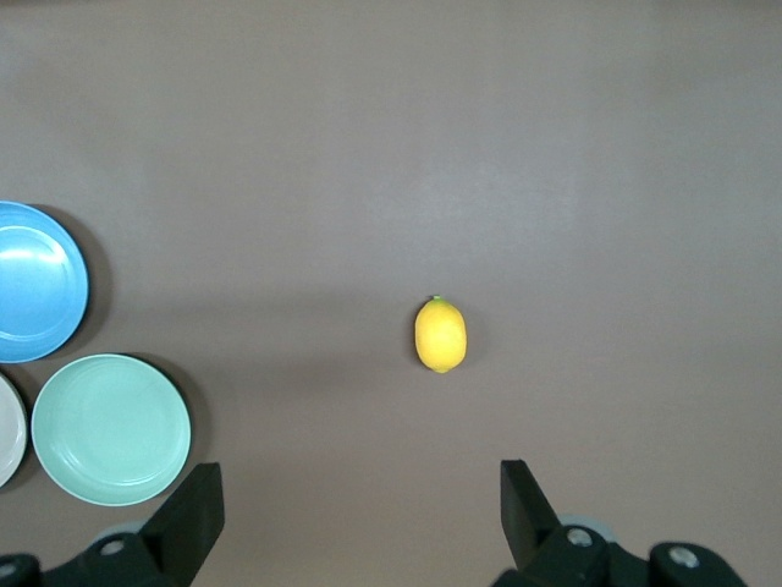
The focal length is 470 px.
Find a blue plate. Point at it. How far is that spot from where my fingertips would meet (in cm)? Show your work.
Where the fingertips would meet: at (362, 467), depth ≈ 16.4 cm
Blue plate: at (31, 283), depth ≈ 58.2 cm
Forward = object depth - fingertip depth = 58.2 - 16.4 = 41.8 cm
Right of the fingertips ≈ -44.0 cm
Down from the fingertips ≈ -7.5 cm
Total distance = √(forward² + right² + down²) = √(41.8² + (-44.0)² + (-7.5)²) = 61.2 cm
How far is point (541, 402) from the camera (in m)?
0.614
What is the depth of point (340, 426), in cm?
61.6
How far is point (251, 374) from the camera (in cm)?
60.9
